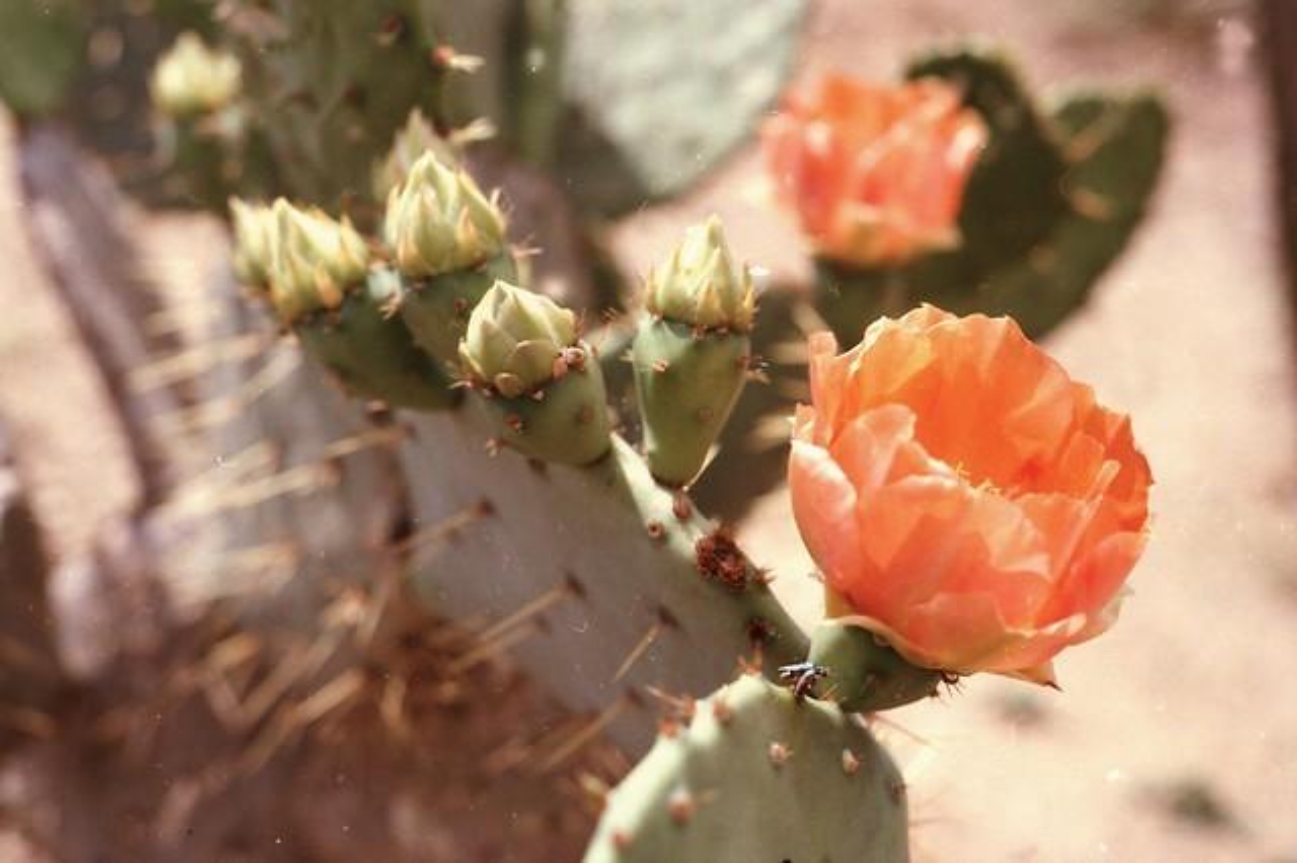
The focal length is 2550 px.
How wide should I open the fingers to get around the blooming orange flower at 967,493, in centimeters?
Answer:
7.1 cm, roughly.
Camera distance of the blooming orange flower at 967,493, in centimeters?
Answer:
43.4 cm or so.
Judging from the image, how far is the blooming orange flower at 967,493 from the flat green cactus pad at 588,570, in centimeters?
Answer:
I'd say 10.7 cm.
